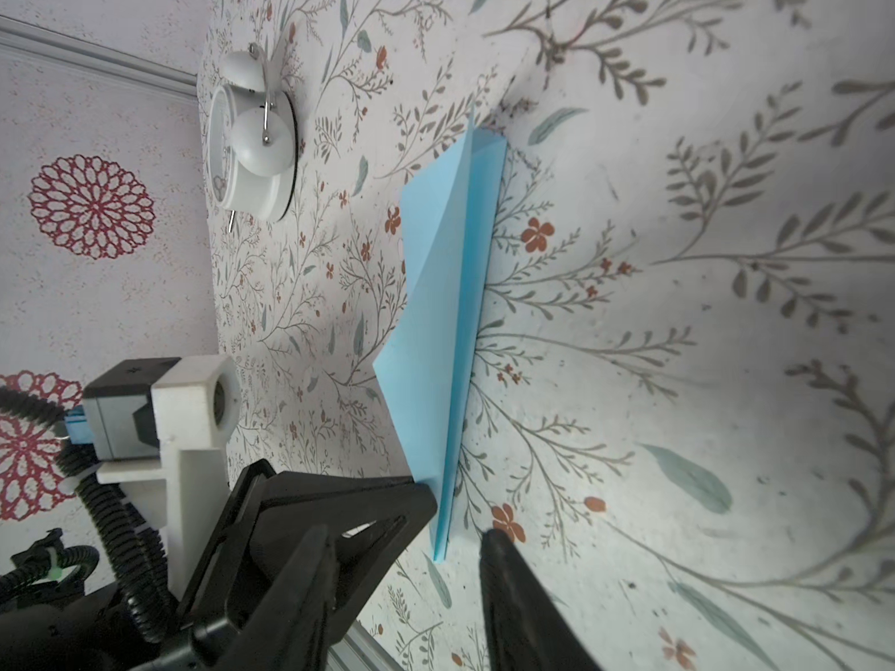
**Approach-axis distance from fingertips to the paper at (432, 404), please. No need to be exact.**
Roughly 7 cm.

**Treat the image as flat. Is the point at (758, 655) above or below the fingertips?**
Below.

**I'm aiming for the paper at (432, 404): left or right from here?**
Right.

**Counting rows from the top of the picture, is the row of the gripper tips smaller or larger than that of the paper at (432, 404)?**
Larger.

